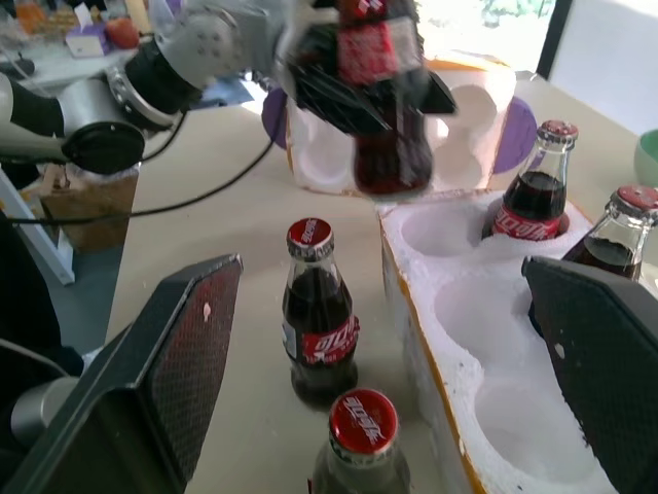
Q1. Quick one: depth of the surface at (151, 131)?
A) 778 millimeters
B) 354 millimeters
A1. B)

Q2. Estimate the distance between the camera and the surface at (501, 160).
A) 536 millimeters
B) 116 millimeters
C) 249 millimeters
A2. A)

Q3. is the surface at (491, 282) further away than 100 millimeters from cam
A) No
B) Yes
A3. B)

Q4. I want to know how far the surface at (153, 414) is from the camera.
A) 11 millimeters
B) 57 millimeters
C) 19 millimeters
D) 33 millimeters
A4. B)

Q5. camera to the surface at (448, 416) distance pls
A) 113 millimeters
B) 239 millimeters
A5. B)

Q6. Report the depth value at the surface at (442, 382).
A) 248 millimeters
B) 145 millimeters
C) 85 millimeters
A6. A)

Q7. What's the spatial distance between the surface at (442, 382) and the surface at (151, 131)?
A) 582 millimeters
B) 163 millimeters
C) 1099 millimeters
D) 308 millimeters
A7. D)

Q8. does the surface at (296, 284) sit further than 100 millimeters away from the lens
A) No
B) Yes
A8. B)

